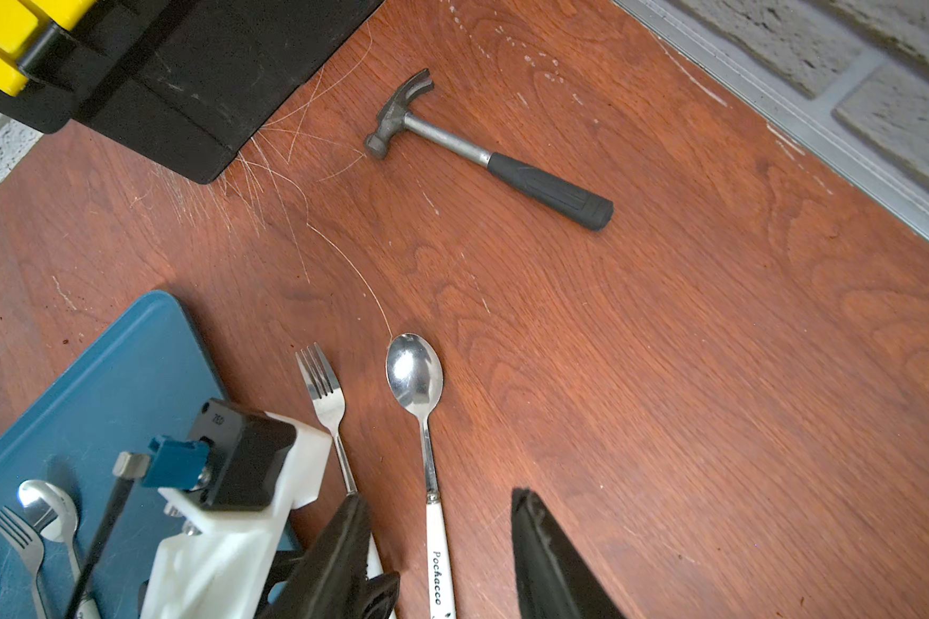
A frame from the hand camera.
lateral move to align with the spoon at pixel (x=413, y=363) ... 2.2 centimeters to the left
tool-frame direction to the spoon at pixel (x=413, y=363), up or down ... down
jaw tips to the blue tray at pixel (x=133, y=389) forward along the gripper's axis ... 17.0 centimeters
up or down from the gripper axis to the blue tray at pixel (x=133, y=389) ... down
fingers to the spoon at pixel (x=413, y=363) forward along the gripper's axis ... 11.9 centimeters
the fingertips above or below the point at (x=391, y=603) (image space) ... above
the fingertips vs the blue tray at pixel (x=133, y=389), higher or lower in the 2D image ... lower
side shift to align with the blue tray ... 25.7 centimeters to the left
